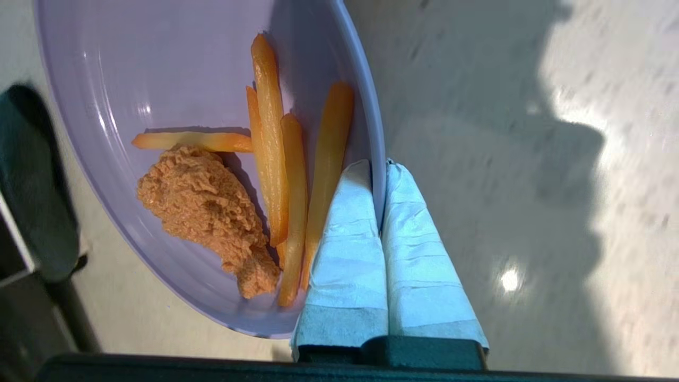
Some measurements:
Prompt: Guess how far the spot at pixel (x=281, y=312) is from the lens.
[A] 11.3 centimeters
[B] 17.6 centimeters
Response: B

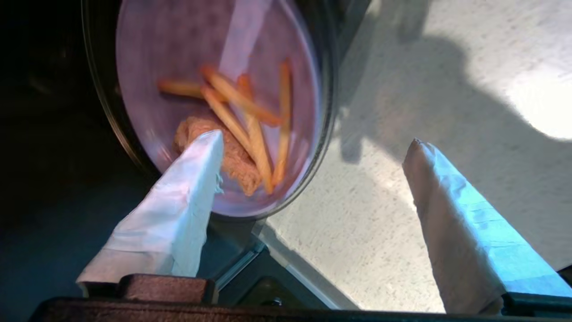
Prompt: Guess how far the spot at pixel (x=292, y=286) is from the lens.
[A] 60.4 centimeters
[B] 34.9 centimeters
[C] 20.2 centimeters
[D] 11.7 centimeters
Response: B

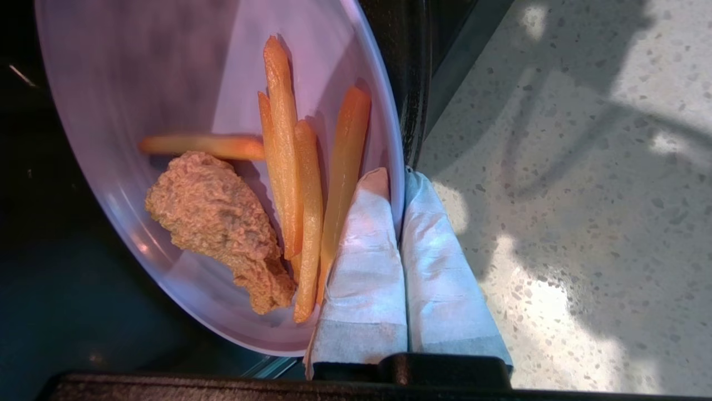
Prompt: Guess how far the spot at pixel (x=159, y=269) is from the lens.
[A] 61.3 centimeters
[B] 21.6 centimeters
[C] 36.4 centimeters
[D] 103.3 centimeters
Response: B

